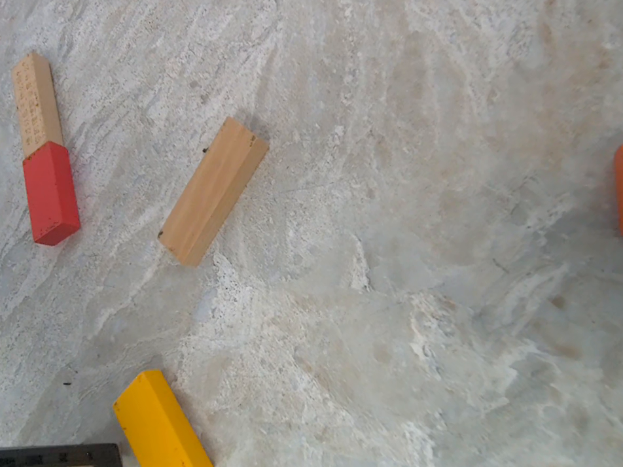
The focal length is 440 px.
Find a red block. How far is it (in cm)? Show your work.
Position in the image: (47, 168)
Endpoints: (42, 145), (58, 242)
Apparent size = √((58 - 42)² + (242 - 145)²) = 98 px
True size ≈ 6.4 cm
Depth = focal length · true size / apparent size = 440 · 6.4 / 98 = 28.7 cm
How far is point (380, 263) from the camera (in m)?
0.21
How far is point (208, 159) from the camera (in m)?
0.24
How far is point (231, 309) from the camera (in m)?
0.24
